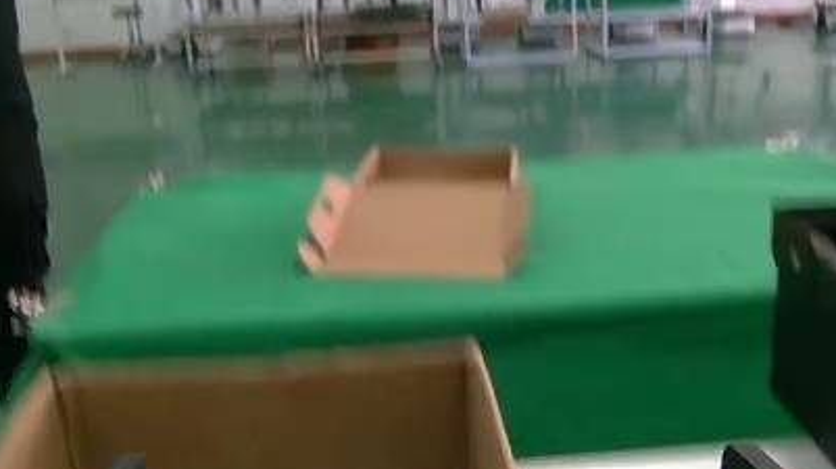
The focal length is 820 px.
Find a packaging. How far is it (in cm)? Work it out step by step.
Location: (420, 215)
Edge pixels: (309, 213), (528, 213)
Size in pixels = 528 - 309 = 219 px
Physical size: about 29.4 cm
Distance = focal length * physical size / size in pixels = 820 * 29.4 / 219 = 110.1 cm
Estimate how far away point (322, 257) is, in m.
1.049
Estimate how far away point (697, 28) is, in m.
6.670
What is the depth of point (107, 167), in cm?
435.6
